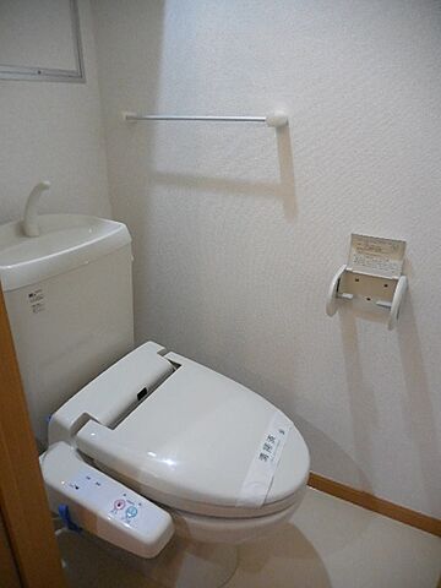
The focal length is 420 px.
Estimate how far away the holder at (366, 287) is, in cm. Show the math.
Opposite edges: (384, 237), (366, 318)
Physical size ≈ 18.4 cm
Size in pixels = √((384 − 366)² + (318 − 237)²) = 83 px
Distance from the camera = focal length × physical size ÷ size in pixels = 420 × 18.4 ÷ 83 = 93.1 cm
